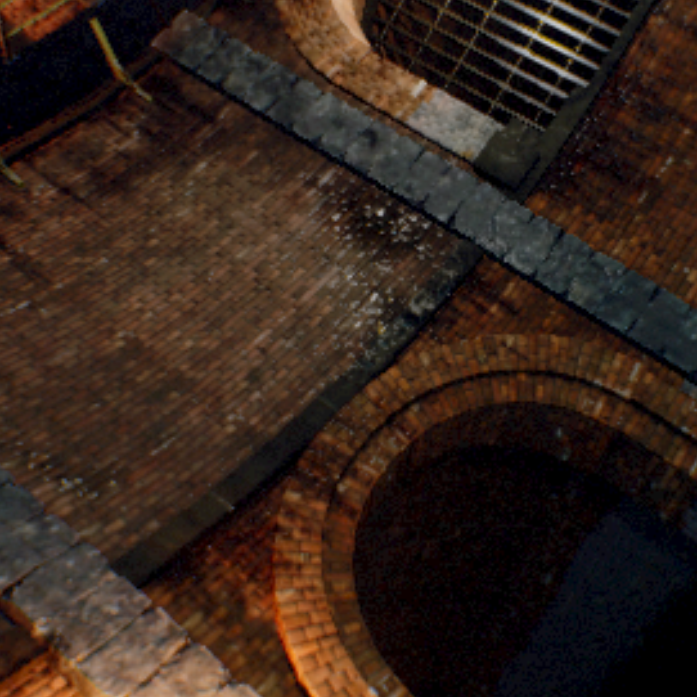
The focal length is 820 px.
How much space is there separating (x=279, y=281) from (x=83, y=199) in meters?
2.48

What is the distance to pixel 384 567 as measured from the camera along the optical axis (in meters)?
12.6

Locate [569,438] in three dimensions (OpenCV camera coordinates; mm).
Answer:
(2346, 908, 8478)

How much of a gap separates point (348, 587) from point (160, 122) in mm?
6161

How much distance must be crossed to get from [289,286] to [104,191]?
251 centimetres

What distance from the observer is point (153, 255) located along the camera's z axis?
30.2 feet

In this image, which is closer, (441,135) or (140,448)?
(140,448)

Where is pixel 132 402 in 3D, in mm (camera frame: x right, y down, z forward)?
(-1897, 435, 7993)

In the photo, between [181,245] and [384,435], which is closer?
[384,435]

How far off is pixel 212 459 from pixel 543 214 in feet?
14.3

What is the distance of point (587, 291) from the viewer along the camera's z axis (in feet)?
27.5

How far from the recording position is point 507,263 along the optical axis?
869cm

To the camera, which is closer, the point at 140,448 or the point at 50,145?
the point at 140,448

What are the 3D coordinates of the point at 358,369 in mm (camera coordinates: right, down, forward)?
(156, 161, 8309)

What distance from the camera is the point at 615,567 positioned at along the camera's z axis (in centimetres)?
1074

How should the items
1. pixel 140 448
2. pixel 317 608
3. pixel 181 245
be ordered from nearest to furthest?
pixel 317 608
pixel 140 448
pixel 181 245

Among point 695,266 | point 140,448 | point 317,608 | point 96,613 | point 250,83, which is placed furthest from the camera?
point 250,83

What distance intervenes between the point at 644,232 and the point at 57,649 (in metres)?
6.60

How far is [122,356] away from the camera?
8.35 m

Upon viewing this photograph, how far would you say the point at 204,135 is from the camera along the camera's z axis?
33.2 feet

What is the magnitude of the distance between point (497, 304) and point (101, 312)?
403cm

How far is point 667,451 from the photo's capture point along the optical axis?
7859 mm

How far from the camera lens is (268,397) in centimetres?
820
